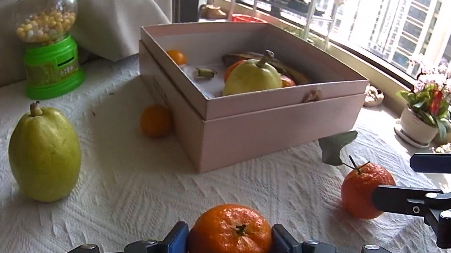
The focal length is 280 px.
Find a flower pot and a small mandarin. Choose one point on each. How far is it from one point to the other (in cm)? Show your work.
Flower pot: pixel (418, 127), depth: about 128.3 cm
Small mandarin: pixel (156, 120), depth: about 23.6 cm
Offset across the image: about 116.1 cm
Depth offset = 128.3 - 23.6 = 104.7 cm
Straight-line distance = sqrt(offset across the image^2 + depth offset^2) = sqrt(116.1^2 + 104.7^2) = 156.3 cm
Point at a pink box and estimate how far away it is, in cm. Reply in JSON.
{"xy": [264, 127], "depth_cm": 22.1}
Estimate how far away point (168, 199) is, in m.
0.199
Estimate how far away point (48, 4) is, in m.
0.226
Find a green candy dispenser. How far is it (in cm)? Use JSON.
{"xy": [51, 61], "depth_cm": 25.9}
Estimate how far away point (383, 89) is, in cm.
165.4
